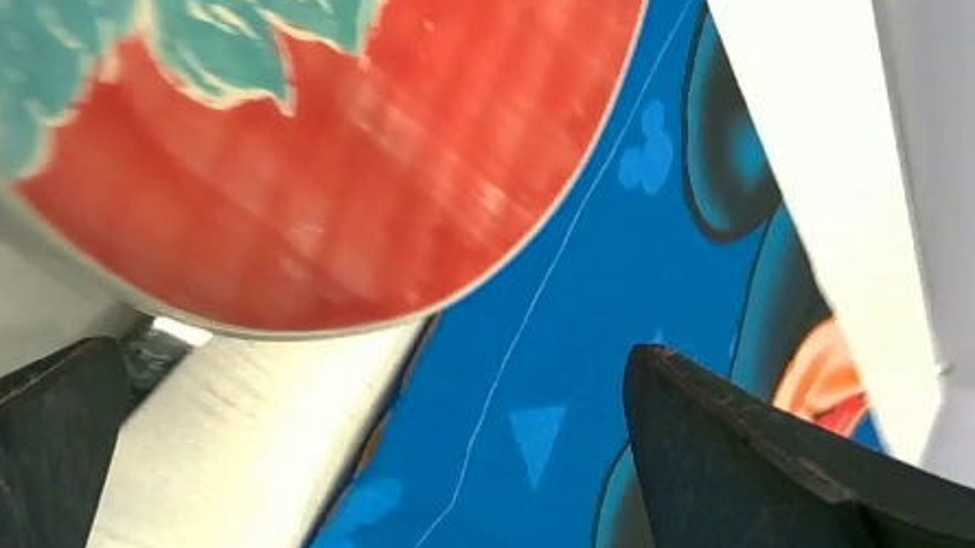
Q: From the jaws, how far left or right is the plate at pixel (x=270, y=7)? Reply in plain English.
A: Approximately 2.3 centimeters to the left.
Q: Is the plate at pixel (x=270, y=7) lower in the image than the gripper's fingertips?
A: No.
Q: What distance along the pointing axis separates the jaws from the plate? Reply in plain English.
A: It's 7.4 centimeters.
